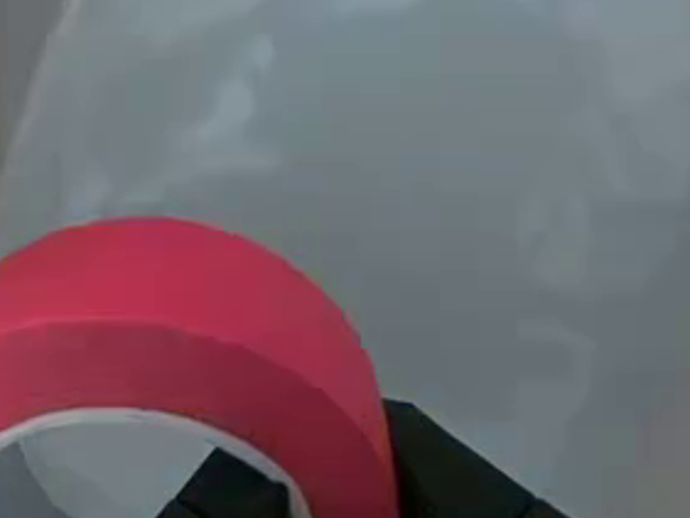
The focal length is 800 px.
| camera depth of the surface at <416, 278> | 14 cm |
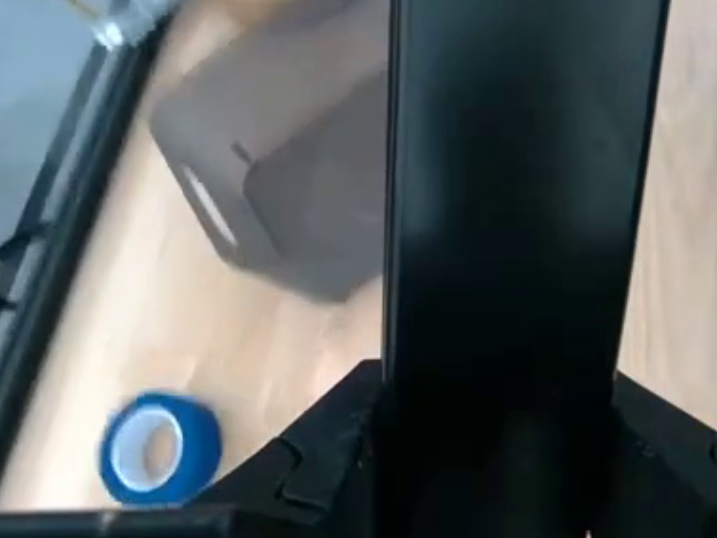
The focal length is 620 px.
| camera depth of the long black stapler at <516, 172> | 7 cm |
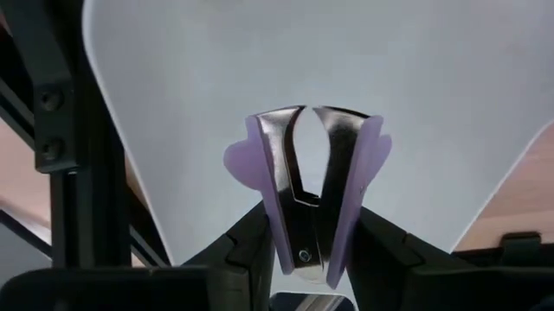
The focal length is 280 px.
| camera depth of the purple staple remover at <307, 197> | 8 cm |
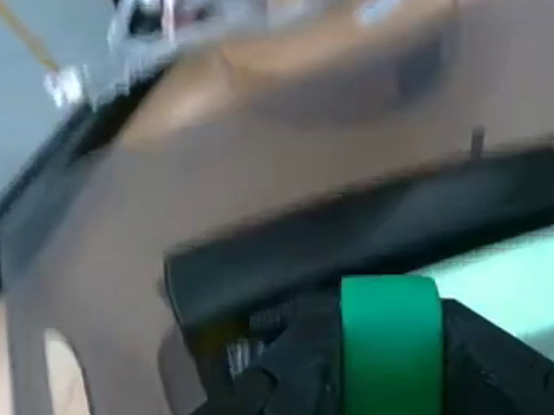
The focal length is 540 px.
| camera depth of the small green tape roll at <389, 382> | 9 cm |
